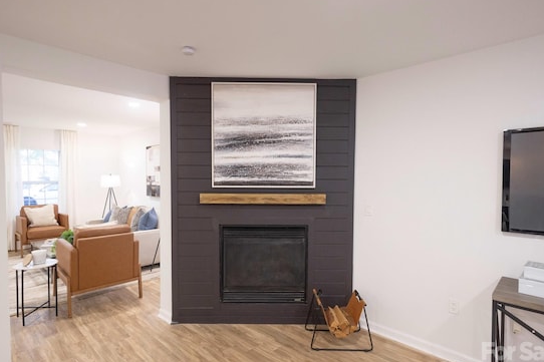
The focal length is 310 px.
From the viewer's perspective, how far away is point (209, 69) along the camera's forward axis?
2710 millimetres

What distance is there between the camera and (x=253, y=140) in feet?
9.56

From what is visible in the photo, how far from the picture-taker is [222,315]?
2951 mm

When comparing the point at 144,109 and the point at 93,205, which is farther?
the point at 93,205

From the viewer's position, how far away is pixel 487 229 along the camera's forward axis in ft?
7.54

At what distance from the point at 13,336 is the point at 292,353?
2.50 meters

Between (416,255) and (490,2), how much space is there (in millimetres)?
1856

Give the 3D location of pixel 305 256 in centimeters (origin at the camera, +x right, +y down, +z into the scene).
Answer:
(32, 74, 297)

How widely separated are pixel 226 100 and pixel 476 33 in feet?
6.47

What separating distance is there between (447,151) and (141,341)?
3.03 metres

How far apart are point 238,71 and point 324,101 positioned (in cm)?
85

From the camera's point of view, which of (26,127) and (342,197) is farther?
(26,127)

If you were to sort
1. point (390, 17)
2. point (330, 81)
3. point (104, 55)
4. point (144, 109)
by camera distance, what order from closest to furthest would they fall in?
point (390, 17) < point (104, 55) < point (330, 81) < point (144, 109)

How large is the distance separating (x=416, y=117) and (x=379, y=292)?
160 cm

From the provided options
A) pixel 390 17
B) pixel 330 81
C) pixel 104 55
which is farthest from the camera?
pixel 330 81

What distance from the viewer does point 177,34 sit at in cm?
205

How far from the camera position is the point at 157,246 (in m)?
4.63

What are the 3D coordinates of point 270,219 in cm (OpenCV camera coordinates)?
(-2, 37, 295)

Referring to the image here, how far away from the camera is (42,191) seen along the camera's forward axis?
6.26 m

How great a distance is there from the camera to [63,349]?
2.47 m

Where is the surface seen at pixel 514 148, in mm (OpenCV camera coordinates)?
(1668, -219, 2157)

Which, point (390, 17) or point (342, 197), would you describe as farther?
point (342, 197)

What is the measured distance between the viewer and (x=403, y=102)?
2705 mm
